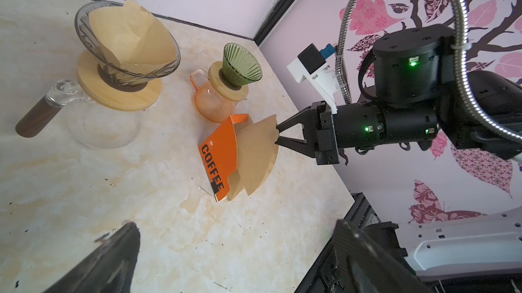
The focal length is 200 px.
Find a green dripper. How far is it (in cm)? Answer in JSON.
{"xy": [237, 56], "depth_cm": 44.4}
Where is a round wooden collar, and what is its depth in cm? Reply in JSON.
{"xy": [116, 100], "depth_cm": 24.3}
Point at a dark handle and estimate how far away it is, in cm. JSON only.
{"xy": [40, 115], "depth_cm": 23.5}
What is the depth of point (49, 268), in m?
0.226
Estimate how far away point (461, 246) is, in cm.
32.9
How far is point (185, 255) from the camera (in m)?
0.310
